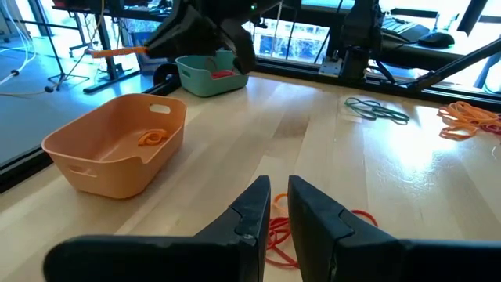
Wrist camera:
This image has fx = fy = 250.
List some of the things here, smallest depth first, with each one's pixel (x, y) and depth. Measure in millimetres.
1. orange plastic basket: [99, 152]; 319 mm
2. orange cable: [151, 137]; 355 mm
3. orange cable: [463, 120]; 477 mm
4. green plastic basket: [195, 71]; 483 mm
5. green cable: [369, 110]; 509 mm
6. red cable: [224, 73]; 539 mm
7. black computer mouse: [433, 39]; 794 mm

